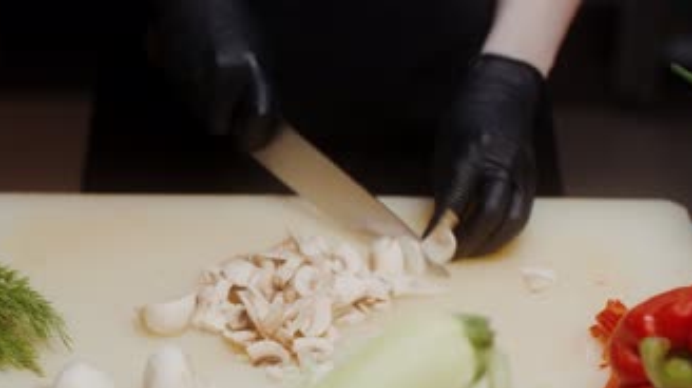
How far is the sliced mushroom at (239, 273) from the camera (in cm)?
129.8
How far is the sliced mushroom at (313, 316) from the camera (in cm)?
122.9
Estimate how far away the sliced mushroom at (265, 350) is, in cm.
121.5
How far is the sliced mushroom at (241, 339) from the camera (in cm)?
123.5
